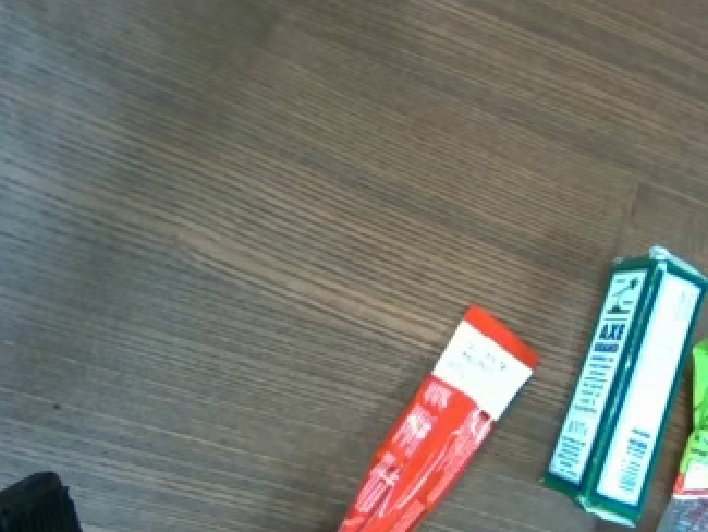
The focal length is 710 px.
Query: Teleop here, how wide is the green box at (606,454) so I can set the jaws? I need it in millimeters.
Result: It's about 35 mm across.
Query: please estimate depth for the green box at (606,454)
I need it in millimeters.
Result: Approximately 249 mm.
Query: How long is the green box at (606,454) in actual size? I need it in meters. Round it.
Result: Best guess, 0.10 m.
